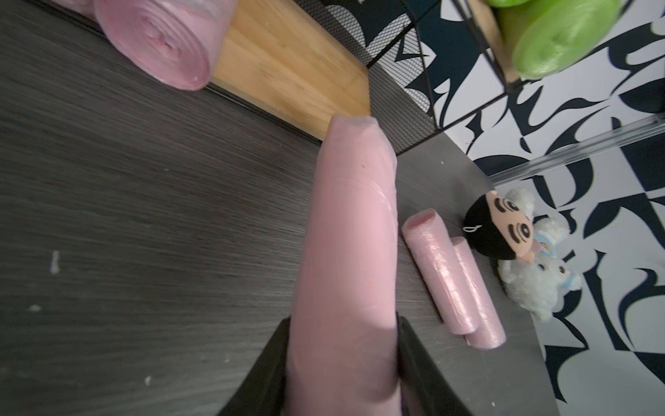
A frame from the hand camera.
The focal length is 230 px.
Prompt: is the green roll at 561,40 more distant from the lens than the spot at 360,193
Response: Yes.

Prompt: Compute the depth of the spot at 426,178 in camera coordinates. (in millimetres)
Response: Approximately 414 millimetres.

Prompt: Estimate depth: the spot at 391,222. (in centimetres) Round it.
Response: Somewhere near 10 centimetres.

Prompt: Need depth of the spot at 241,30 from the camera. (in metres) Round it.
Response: 0.20 metres or so.

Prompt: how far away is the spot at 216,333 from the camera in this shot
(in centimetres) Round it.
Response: The camera is 14 centimetres from the spot at 216,333.

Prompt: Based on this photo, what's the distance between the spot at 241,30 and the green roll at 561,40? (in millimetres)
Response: Estimated: 226 millimetres.

